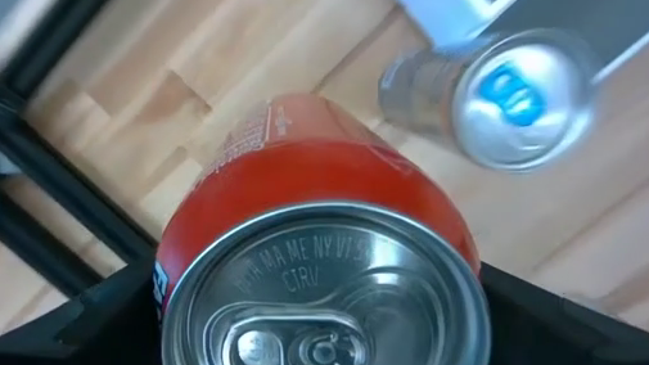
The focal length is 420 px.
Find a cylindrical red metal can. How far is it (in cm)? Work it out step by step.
Position in the image: (303, 156)
Edge pixels: (157, 253), (477, 255)
Span in the image = √((477 - 157)² + (255 - 253)²) = 320 px
Real span ≈ 5.9 cm
Depth = focal length · real span / span in the image = 420 · 5.9 / 320 = 7.7 cm
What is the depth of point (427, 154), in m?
0.291
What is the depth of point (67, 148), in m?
0.299
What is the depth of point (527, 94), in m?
0.152
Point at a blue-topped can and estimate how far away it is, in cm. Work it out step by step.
Position in the image: (494, 94)
Edge pixels: (488, 36), (488, 166)
Span in the image = 166 - 36 = 130 px
Real span ≈ 4.8 cm
Depth = focal length · real span / span in the image = 420 · 4.8 / 130 = 15.5 cm
